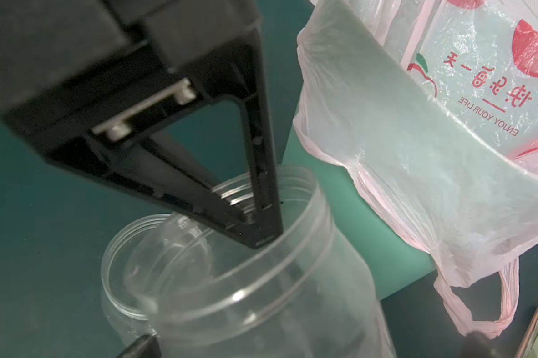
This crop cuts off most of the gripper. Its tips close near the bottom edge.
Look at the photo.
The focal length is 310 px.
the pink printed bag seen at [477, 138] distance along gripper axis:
76 mm.
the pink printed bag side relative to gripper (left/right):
Right.
